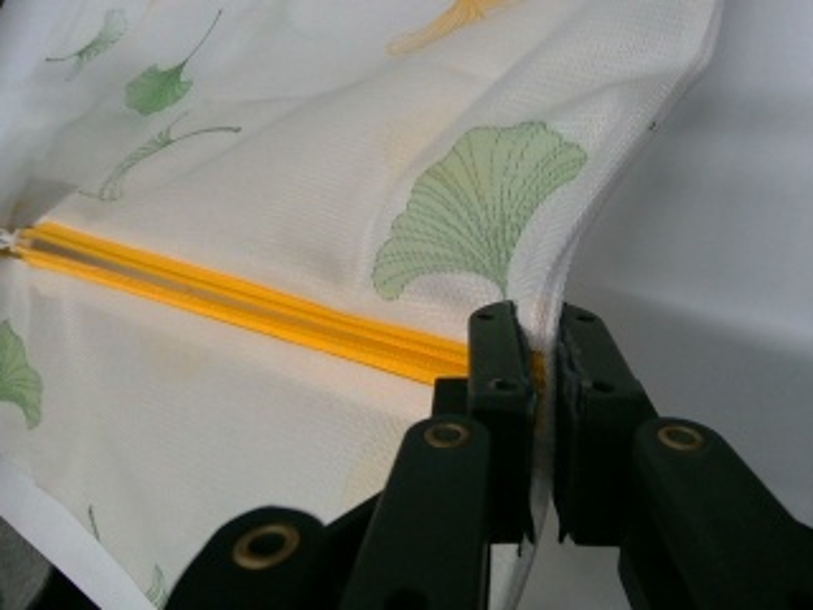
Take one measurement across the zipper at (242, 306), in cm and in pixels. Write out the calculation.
Actual size: about 1.4 cm
Edges: (237, 326), (249, 282)
Size in pixels = sqrt((249 - 237)^2 + (326 - 282)^2) = 46 px
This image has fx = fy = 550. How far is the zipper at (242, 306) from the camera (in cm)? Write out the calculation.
Depth = focal length * actual size / size in pixels = 550 * 1.4 / 46 = 16.7 cm
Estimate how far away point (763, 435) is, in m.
0.110
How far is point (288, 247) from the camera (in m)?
0.167
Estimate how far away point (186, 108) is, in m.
0.251
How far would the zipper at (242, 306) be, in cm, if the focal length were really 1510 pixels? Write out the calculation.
Depth = focal length * actual size / size in pixels = 1510 * 1.4 / 46 = 46.0 cm
